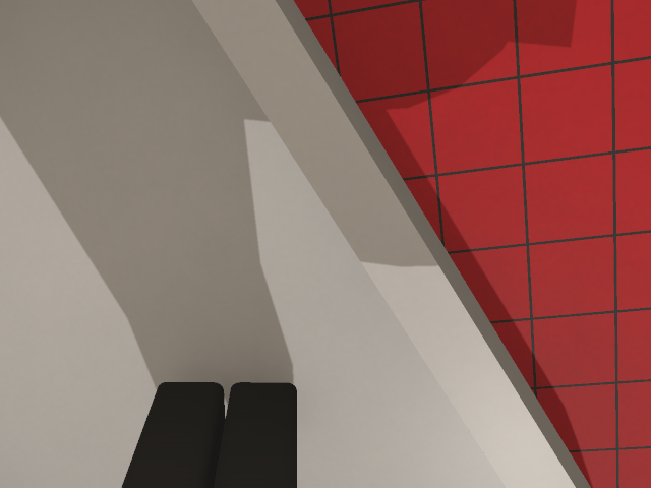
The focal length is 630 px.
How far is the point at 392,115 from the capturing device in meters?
0.08

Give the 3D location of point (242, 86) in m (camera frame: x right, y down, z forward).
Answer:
(-0.011, -0.020, 0.082)

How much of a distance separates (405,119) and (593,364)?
4.5 cm

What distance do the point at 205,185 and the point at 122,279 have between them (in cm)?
2.0

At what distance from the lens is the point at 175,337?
0.308 feet

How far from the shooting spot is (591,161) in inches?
3.32

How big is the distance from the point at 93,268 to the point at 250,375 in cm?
2.8

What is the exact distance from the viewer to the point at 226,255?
3.51 inches

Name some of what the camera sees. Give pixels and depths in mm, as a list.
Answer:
- tray [153,254]: 90 mm

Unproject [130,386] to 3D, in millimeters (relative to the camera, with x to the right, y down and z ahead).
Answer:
(-31, 22, 97)

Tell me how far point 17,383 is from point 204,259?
39 millimetres

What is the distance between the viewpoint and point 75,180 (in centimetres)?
8.7

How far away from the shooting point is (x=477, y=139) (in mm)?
84

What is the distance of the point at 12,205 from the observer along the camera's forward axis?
0.09m

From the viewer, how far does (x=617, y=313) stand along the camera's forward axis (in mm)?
90
